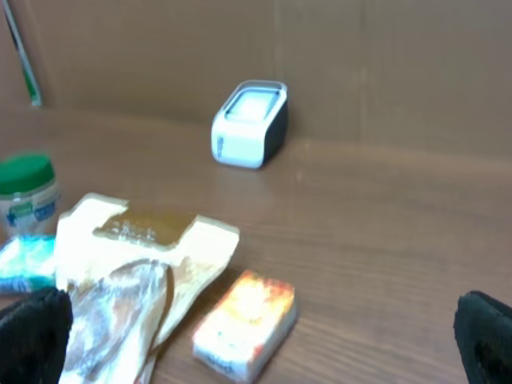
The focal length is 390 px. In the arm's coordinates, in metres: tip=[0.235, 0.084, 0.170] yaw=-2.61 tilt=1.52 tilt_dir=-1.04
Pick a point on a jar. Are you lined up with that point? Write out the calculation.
Jar: pixel (19, 179)
Where the gripper would land if it went straight down: below the image
Gap right in the image: about -0.271 m
Gap up in the image: about 0.280 m
Image right, in the arm's axes = (cos(yaw), sin(yaw)) = (cos(-2.61), sin(-2.61)) = (-0.862, -0.507)
Image up, in the arm's axes = (-sin(yaw), cos(yaw)) = (0.507, -0.862)
Move = gap right * image right + gap up * image up = -0.271 * (-0.862, -0.507) + 0.280 * (0.507, -0.862) = (0.376, -0.104) m
Target = tip + move = (0.235, 0.084) + (0.376, -0.104) = (0.611, -0.020) m
Length of the move = sqrt(0.376^2 + (-0.104)^2) = 0.390 m
Lined up (within 0.02 m)? 0.390 >= 0.02, so no
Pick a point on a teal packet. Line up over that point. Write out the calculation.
Teal packet: pixel (17, 271)
Where the gripper would land if it went straight down: below the image
Gap right in the image: about -0.245 m
Gap up in the image: about 0.200 m
Image right, in the arm's axes = (cos(yaw), sin(yaw)) = (cos(-2.61), sin(-2.61)) = (-0.862, -0.507)
Image up, in the arm's axes = (-sin(yaw), cos(yaw)) = (0.507, -0.862)
Move = gap right * image right + gap up * image up = -0.245 * (-0.862, -0.507) + 0.200 * (0.507, -0.862) = (0.313, -0.048) m
Target = tip + move = (0.235, 0.084) + (0.313, -0.048) = (0.548, 0.036) m
Length of the move = sqrt(0.313^2 + (-0.048)^2) = 0.317 m
Lined up before moving (within 0.02 m)? 0.317 >= 0.02, so no
